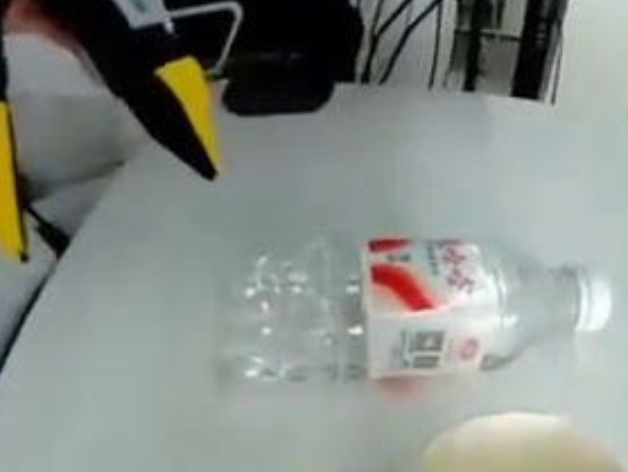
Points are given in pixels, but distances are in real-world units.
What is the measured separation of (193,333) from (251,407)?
55 millimetres

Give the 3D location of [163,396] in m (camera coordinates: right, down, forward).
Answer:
(-0.075, 0.075, 0.213)

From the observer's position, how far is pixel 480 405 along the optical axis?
194 mm

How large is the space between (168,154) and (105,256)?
114 millimetres

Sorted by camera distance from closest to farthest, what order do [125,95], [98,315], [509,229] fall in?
1. [125,95]
2. [98,315]
3. [509,229]

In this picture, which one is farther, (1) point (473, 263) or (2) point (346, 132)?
(2) point (346, 132)

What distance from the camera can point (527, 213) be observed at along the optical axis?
0.949ft

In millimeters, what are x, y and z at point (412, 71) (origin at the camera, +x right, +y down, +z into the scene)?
(352, -635, 1704)

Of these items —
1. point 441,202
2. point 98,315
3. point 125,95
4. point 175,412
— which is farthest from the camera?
point 441,202

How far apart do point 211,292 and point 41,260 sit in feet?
0.437

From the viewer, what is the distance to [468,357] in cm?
18.3

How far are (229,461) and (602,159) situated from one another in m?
0.350

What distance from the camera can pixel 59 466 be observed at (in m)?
0.186

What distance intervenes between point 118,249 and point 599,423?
0.295m

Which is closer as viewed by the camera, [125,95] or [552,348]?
[125,95]

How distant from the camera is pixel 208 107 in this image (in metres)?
0.177

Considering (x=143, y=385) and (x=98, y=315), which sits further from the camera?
(x=98, y=315)

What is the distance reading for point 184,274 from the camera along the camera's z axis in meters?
0.271

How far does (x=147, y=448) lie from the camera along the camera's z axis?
7.59 inches

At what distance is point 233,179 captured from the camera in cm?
33.6

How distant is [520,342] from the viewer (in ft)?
0.597

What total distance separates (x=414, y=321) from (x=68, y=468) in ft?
0.580

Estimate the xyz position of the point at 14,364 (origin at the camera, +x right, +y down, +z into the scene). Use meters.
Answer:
(-0.180, 0.068, 0.232)
